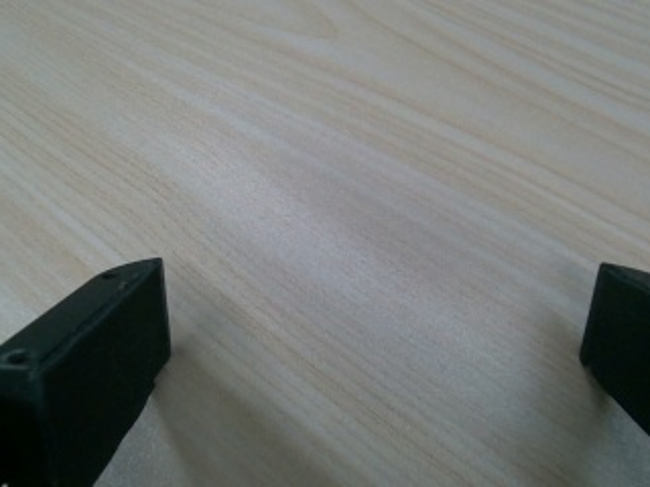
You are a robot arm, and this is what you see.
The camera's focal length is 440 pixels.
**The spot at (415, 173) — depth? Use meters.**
0.121 meters

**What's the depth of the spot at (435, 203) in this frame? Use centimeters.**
11.6 centimeters

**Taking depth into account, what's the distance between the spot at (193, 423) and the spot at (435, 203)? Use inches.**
3.1 inches

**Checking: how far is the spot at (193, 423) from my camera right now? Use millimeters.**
93 millimeters

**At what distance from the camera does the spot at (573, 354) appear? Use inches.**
3.8 inches

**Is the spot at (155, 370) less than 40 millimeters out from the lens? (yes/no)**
no

